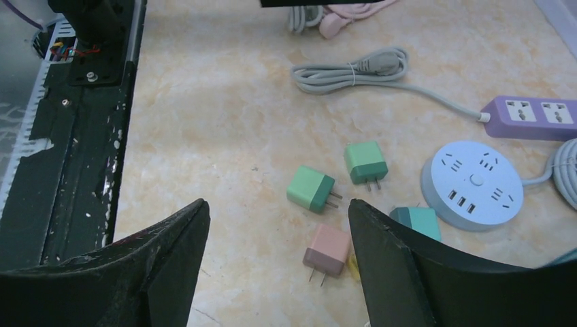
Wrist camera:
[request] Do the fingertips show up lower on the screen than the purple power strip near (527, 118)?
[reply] Yes.
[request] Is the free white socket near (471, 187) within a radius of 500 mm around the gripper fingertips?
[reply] Yes.
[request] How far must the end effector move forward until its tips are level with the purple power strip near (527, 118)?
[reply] Around 214 mm forward.
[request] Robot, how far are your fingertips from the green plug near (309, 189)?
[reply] 188 mm from the fingertips.
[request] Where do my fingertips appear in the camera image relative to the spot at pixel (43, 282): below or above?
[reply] In the camera image, the fingertips are above the spot at pixel (43, 282).
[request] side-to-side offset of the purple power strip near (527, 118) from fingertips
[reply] 320 mm to the right, more or less.
